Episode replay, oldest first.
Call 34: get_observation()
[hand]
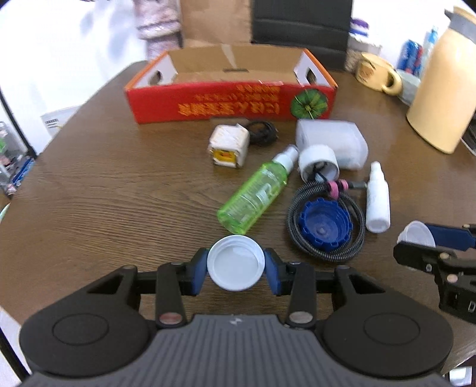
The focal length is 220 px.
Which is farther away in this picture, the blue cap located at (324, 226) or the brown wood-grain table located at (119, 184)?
brown wood-grain table
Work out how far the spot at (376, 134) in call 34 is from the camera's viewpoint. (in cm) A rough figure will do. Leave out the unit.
32
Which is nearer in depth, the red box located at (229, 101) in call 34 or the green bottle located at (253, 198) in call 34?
green bottle
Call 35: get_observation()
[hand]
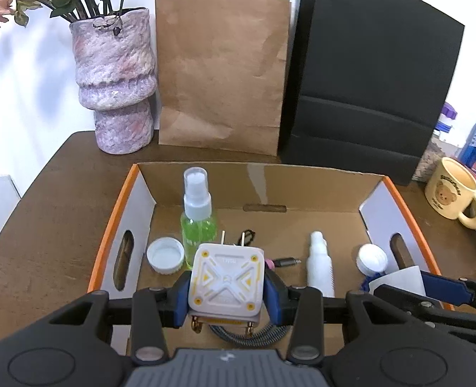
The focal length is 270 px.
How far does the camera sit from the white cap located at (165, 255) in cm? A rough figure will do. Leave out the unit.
27
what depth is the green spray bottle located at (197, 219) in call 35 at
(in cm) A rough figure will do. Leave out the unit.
21
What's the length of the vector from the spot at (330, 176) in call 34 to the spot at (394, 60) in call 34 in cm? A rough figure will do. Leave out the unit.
68
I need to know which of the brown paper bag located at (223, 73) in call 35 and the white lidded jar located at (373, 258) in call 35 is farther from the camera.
brown paper bag
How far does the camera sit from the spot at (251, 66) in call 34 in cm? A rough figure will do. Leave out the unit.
46
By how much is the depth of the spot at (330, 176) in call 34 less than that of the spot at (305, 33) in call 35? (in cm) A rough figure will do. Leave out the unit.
7
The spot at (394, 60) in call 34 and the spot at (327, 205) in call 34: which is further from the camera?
spot at (394, 60) in call 34
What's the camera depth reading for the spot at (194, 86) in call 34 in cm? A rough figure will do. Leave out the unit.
29
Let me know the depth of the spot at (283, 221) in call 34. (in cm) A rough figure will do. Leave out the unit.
23
